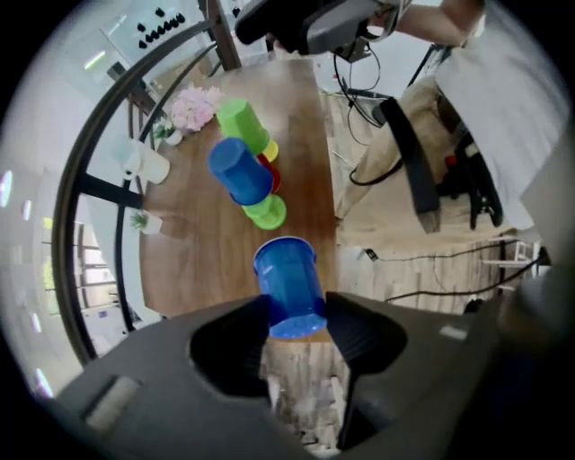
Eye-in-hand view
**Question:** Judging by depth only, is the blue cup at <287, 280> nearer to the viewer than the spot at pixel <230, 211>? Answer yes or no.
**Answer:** Yes

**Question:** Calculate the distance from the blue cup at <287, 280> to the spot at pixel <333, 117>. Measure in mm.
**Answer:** About 1645 mm, straight-line.

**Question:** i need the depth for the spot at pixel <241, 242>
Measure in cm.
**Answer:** Roughly 27.9 cm.

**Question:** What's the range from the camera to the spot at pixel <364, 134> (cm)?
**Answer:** Estimated at 111.7 cm.

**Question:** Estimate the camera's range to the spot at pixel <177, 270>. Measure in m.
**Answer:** Its depth is about 0.281 m.

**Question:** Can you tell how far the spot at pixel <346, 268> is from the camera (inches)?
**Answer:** The camera is 38.0 in from the spot at pixel <346, 268>.

